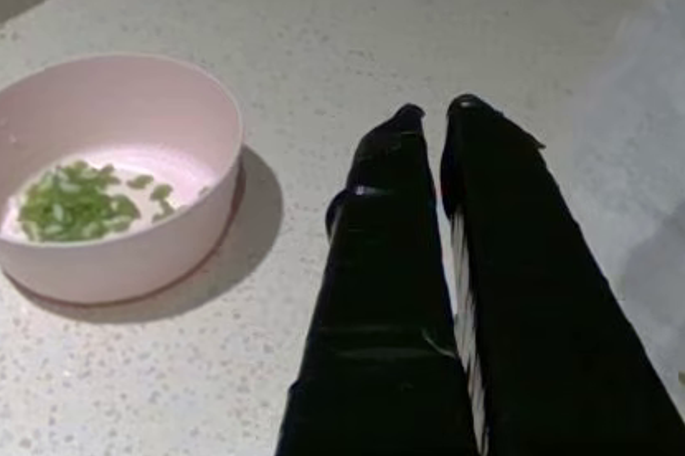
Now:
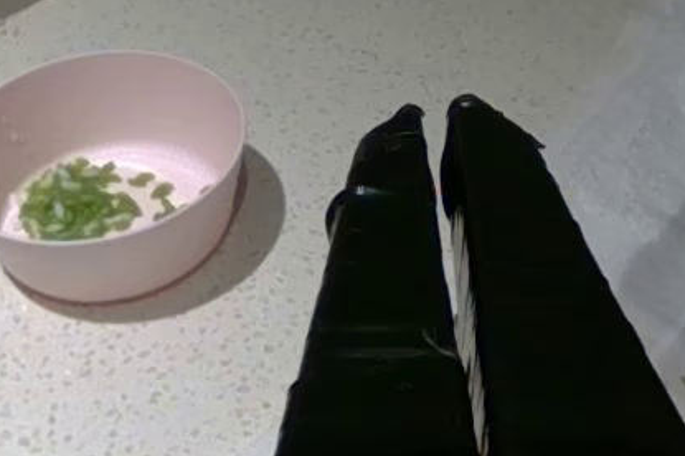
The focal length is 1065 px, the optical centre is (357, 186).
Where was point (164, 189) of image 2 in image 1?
[162, 190]
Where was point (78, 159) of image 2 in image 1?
[77, 161]
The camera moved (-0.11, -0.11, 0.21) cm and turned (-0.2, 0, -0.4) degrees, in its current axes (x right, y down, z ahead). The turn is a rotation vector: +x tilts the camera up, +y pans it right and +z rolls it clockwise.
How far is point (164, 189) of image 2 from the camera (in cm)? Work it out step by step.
Same point in image 1: (162, 190)
Lens distortion: small
Corrected for the turn = (162, 190) rotated by (0.2, 0, 0.4) degrees = (162, 185)
Parallax in y = 185 - 189 = -4 px, too small to triangulate
Depth ~ 45.5 cm
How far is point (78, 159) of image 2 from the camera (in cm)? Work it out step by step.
Same point in image 1: (77, 161)
Lens distortion: small
Corrected for the turn = (77, 161) rotated by (0.2, 0, 0.4) degrees = (77, 155)
Parallax in y = 155 - 159 = -4 px, too small to triangulate
Depth ~ 47.1 cm
